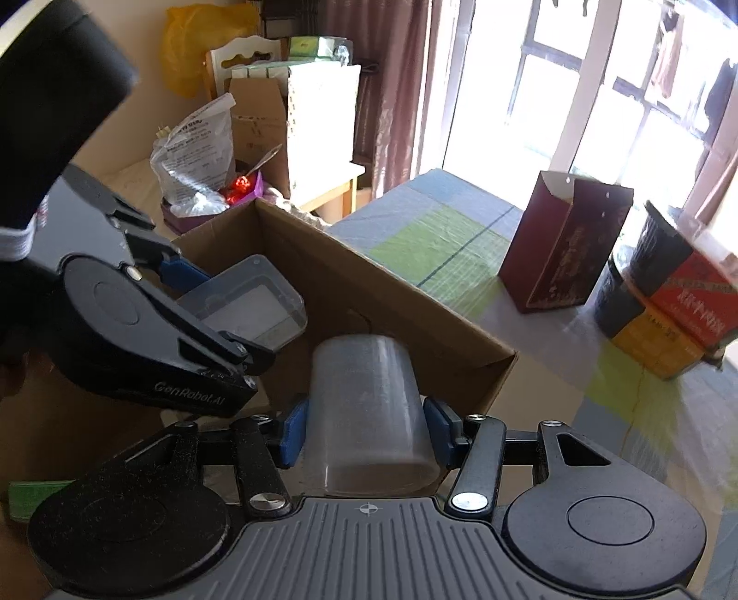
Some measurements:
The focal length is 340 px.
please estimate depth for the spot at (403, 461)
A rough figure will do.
Approximately 11 cm.

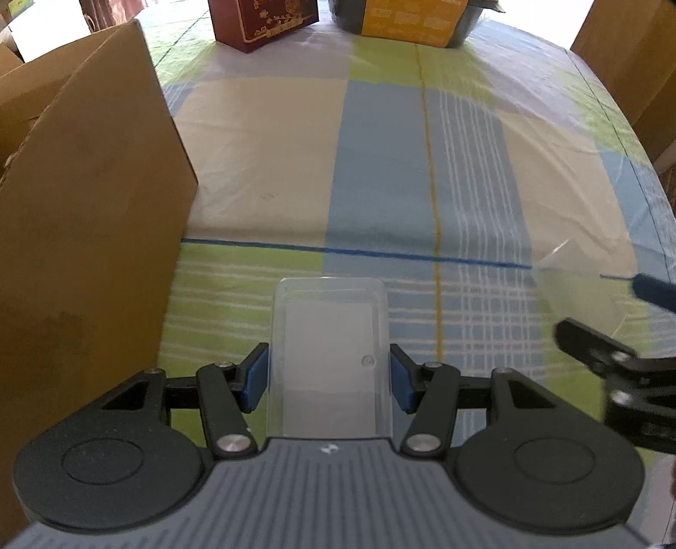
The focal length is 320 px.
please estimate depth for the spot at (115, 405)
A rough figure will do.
Approximately 7 cm.

